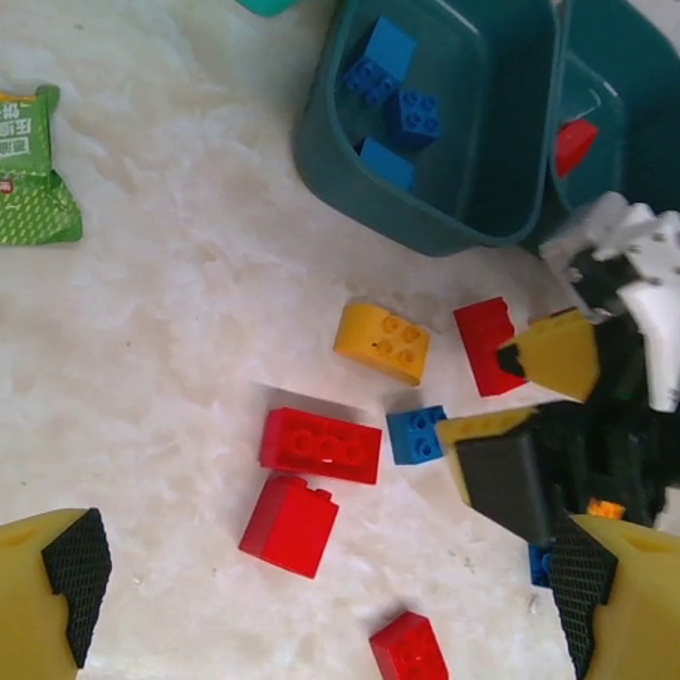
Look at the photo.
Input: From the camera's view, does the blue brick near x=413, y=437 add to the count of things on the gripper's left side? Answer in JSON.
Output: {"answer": "no"}
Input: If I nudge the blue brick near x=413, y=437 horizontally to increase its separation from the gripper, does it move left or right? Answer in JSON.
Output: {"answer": "right"}
